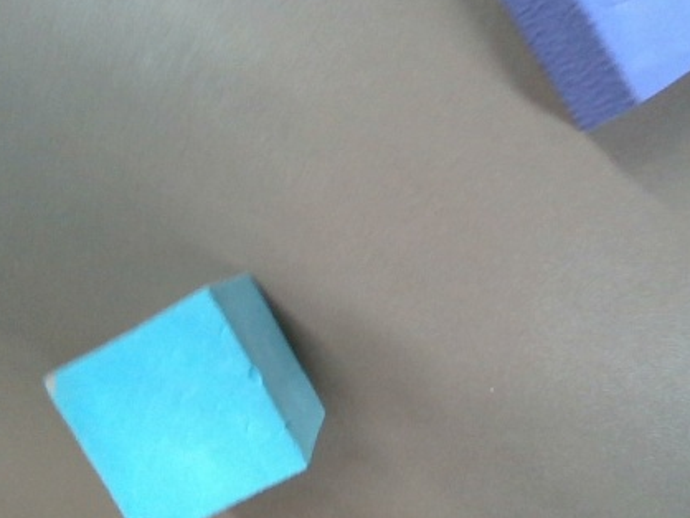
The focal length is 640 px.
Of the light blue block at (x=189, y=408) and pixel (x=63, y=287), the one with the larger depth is pixel (x=63, y=287).
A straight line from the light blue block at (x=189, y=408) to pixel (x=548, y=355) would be 0.134m long.
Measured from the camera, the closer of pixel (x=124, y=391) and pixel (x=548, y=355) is pixel (x=124, y=391).
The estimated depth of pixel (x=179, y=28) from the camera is 0.245m.
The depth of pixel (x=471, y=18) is 0.237m.
